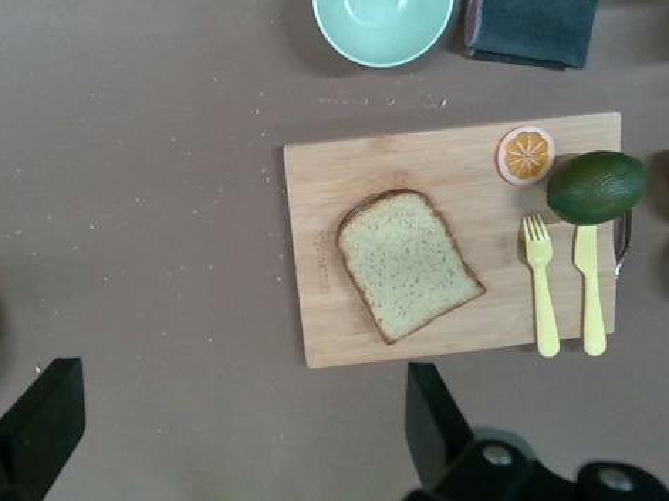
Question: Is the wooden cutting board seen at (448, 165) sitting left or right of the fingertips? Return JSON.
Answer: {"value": "right"}

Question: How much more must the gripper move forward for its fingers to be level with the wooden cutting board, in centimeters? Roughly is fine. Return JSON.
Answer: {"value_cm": 37}

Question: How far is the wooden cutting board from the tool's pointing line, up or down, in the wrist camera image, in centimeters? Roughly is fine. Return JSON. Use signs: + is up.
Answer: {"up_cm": 3}

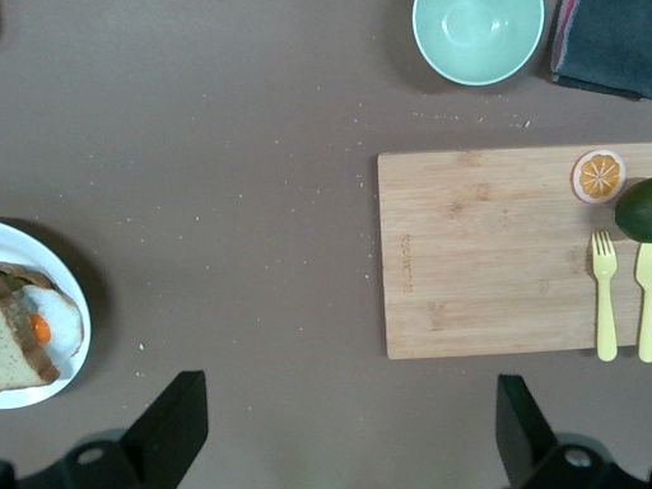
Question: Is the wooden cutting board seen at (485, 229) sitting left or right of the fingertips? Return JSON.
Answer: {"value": "right"}

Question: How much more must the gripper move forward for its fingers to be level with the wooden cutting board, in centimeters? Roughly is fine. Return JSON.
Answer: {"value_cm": 37}

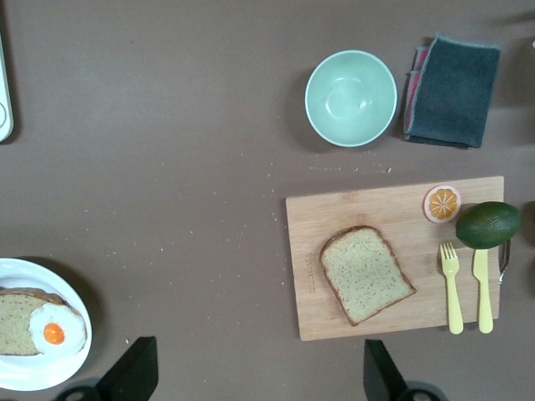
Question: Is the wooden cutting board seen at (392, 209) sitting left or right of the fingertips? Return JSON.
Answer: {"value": "right"}

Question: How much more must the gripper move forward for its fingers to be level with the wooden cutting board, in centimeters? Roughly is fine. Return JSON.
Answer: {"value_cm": 37}

